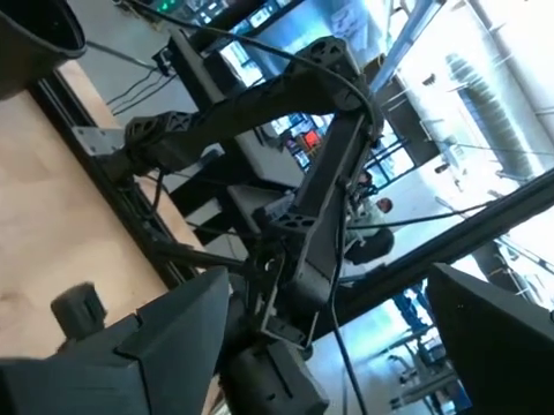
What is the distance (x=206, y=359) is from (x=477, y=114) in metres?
4.73

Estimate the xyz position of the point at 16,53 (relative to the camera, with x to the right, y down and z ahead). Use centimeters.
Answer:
(-27.7, -16.4, 40.8)

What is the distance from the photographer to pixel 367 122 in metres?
0.37

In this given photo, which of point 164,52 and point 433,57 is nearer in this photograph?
point 164,52

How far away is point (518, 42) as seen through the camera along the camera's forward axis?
3.49 metres

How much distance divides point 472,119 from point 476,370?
186.03 inches

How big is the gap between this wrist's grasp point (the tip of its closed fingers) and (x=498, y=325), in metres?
0.05

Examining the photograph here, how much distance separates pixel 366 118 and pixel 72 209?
0.39 meters

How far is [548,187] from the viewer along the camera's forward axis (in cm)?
47.4

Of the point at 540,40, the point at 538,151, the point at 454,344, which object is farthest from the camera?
the point at 538,151

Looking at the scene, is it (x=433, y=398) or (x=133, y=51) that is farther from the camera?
(x=433, y=398)

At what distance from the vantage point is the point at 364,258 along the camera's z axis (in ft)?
14.19

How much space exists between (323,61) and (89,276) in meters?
0.37

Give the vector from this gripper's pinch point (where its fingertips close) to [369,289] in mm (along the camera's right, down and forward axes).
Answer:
(119, 98, 421)

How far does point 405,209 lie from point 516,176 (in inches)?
49.35

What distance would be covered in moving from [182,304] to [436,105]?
15.860 feet

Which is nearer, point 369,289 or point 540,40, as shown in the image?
point 369,289

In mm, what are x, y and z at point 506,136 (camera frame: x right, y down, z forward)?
(2477, -767, 3929)

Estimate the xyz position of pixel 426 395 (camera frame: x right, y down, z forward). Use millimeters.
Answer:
(1697, 2142, 4129)

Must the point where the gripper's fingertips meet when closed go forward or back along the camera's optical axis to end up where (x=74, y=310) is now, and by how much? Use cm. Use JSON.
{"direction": "forward", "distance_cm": 16.6}

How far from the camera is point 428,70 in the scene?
433.1cm

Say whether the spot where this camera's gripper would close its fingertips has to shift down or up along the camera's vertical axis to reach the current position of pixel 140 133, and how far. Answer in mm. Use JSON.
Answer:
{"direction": "up", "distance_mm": 129}

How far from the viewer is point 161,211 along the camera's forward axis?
0.67 meters

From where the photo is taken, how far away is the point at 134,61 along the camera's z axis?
3.38 m

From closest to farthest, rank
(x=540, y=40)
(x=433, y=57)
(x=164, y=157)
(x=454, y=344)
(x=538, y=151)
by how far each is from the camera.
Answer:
(x=454, y=344)
(x=164, y=157)
(x=540, y=40)
(x=538, y=151)
(x=433, y=57)

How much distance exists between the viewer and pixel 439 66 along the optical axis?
4246 millimetres

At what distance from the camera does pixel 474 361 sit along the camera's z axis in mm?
81
